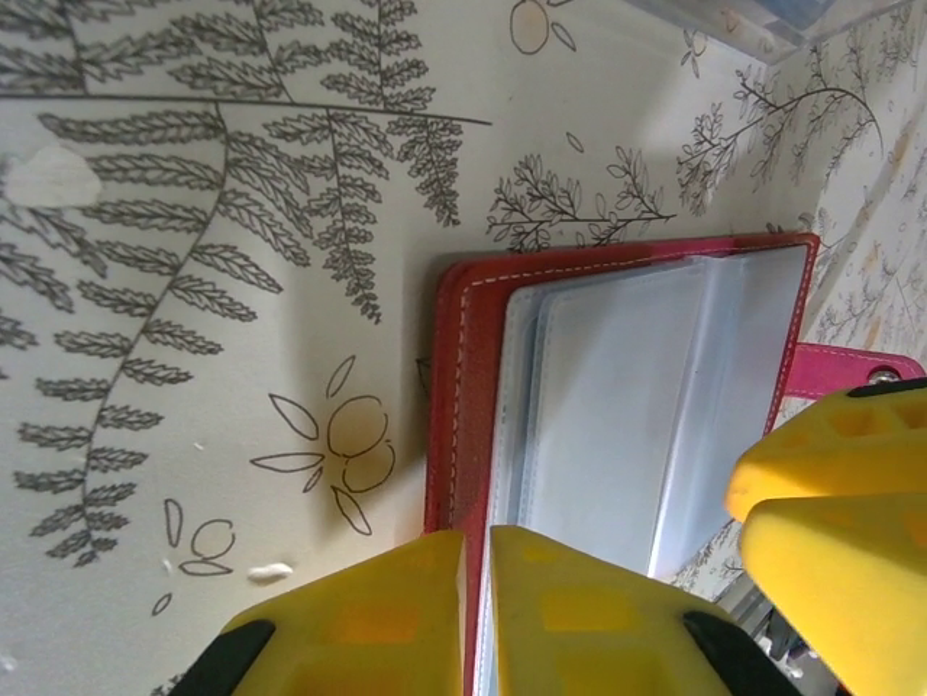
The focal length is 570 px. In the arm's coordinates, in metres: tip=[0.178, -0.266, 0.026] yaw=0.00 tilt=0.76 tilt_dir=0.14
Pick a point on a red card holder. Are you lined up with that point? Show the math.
Red card holder: pixel (478, 286)
Spot straight below the gripper: (428, 519)
Offset right in the picture ≈ 0.006 m
Offset up in the picture ≈ 0.044 m
Picture right, in the arm's axes = (cos(yaw), sin(yaw)) = (cos(0.00), sin(0.00)) = (1.000, 0.000)
Picture up, in the arm's axes = (-sin(yaw), cos(yaw)) = (0.000, 1.000)
Move = offset right · picture right + offset up · picture up = 0.006 · (1.000, 0.000) + 0.044 · (0.000, 1.000) = (0.006, 0.044) m
Target = tip + move = (0.178, -0.266) + (0.006, 0.044) = (0.184, -0.222) m
Length of the move = √(0.006² + 0.044²) = 0.044 m
Lined up (within 0.02 m)? 0.044 ≥ 0.02, so no
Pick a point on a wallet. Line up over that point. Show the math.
Wallet: pixel (606, 377)
Spot straight below the gripper: (428, 519)
Offset right in the picture ≈ 0.046 m
Offset up in the picture ≈ 0.016 m
Picture right, in the arm's axes = (cos(yaw), sin(yaw)) = (cos(0.00), sin(0.00)) = (1.000, 0.000)
Picture up, in the arm's axes = (-sin(yaw), cos(yaw)) = (0.000, 1.000)
Move = offset right · picture right + offset up · picture up = 0.046 · (1.000, 0.000) + 0.016 · (0.000, 1.000) = (0.046, 0.016) m
Target = tip + move = (0.178, -0.266) + (0.046, 0.016) = (0.224, -0.250) m
Length of the move = √(0.046² + 0.016²) = 0.049 m
Lined up before the move (within 0.02 m)? 0.049 ≥ 0.02, so no
